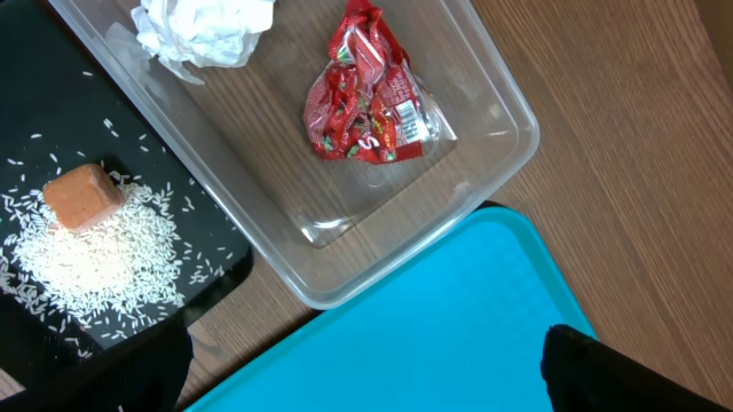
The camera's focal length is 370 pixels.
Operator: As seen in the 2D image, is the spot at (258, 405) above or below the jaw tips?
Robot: Below.
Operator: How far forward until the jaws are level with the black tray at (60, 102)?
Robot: Roughly 20.7 centimeters.
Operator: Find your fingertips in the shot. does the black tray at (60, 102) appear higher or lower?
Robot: Higher.
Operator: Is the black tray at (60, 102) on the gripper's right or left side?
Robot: Left.
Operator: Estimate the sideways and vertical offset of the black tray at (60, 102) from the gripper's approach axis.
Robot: Left by 22.7 centimeters, up by 2.2 centimeters.
